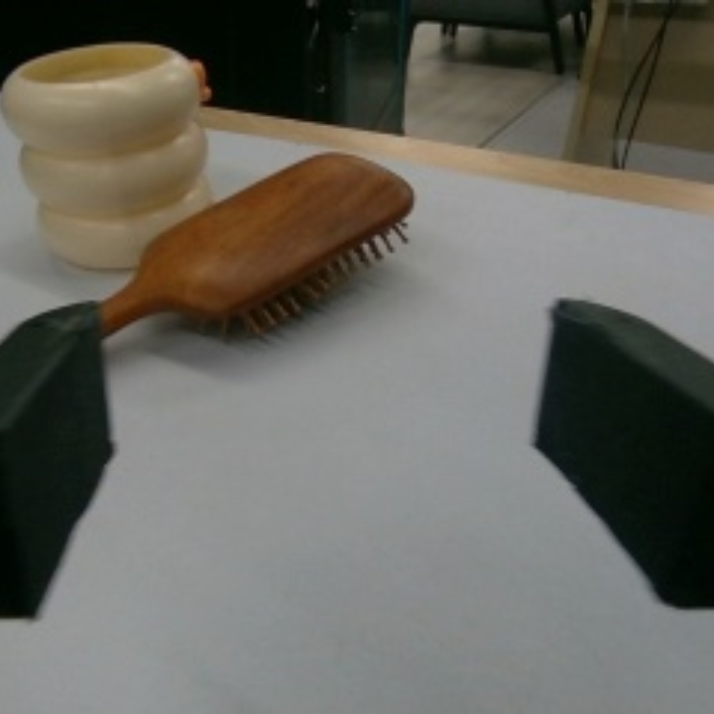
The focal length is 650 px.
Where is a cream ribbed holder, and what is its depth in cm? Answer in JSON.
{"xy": [102, 99], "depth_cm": 30.3}
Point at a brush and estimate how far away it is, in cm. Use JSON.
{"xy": [242, 263], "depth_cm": 28.3}
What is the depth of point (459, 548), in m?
0.207
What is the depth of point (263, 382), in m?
0.279
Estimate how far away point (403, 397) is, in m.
0.267
